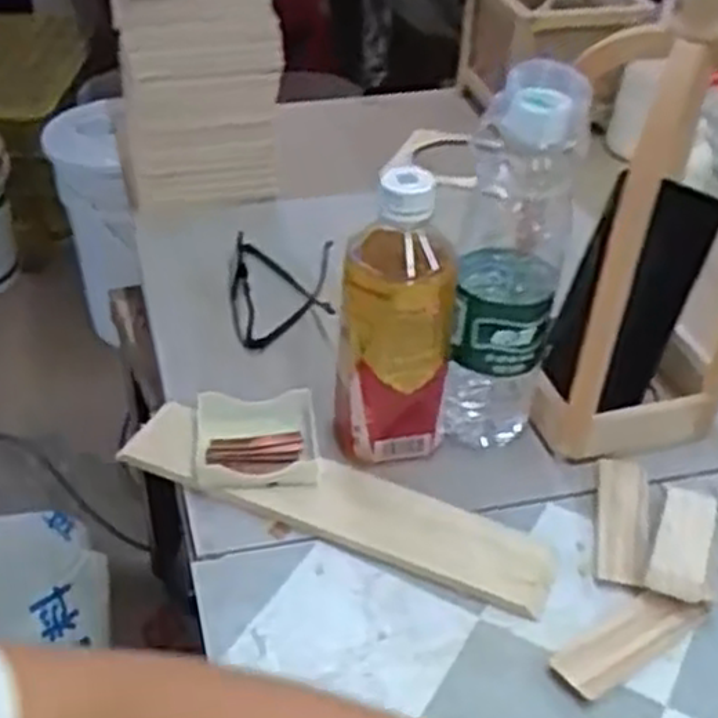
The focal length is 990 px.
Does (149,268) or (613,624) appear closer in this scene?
(613,624)

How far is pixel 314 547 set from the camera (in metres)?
0.572

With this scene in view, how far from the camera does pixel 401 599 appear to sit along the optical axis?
0.549 metres

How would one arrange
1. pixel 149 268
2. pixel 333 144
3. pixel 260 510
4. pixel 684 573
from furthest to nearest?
pixel 333 144, pixel 149 268, pixel 260 510, pixel 684 573

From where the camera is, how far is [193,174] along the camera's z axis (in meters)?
0.869

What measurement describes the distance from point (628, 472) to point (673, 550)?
9.0cm

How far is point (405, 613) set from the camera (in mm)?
543

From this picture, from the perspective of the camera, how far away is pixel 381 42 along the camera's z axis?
4.169ft

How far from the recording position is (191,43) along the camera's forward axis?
788 millimetres

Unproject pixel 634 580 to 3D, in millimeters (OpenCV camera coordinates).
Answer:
(154, 124, 551)

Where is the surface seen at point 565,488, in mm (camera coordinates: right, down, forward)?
(130, 82, 623)

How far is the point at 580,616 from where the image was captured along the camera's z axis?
540mm

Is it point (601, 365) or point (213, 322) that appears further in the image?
point (213, 322)

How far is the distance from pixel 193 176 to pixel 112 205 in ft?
2.455

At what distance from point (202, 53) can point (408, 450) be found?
14.84 inches

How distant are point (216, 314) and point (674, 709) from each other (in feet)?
1.525

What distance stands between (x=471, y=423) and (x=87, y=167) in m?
1.127

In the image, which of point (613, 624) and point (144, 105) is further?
point (144, 105)

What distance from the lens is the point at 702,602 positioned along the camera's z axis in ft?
1.746

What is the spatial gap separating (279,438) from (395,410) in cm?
7.8

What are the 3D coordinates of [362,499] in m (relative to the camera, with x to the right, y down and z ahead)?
(0.002, 0.085, 0.592)

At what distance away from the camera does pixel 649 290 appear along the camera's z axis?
64.7 cm

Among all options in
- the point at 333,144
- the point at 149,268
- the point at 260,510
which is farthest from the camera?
the point at 333,144
